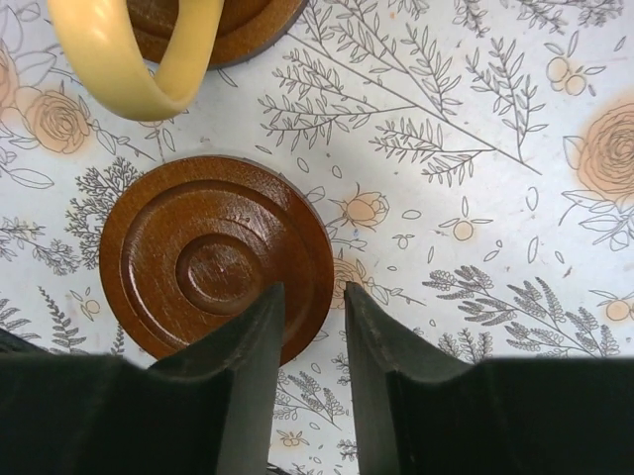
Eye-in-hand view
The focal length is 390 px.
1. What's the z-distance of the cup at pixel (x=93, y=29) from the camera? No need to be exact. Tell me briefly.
Looks like 69 millimeters.
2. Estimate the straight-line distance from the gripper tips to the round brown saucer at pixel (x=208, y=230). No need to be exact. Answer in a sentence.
The gap is 60 millimeters.
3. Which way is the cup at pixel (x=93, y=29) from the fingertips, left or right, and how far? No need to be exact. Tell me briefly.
About 39 millimeters to the left.
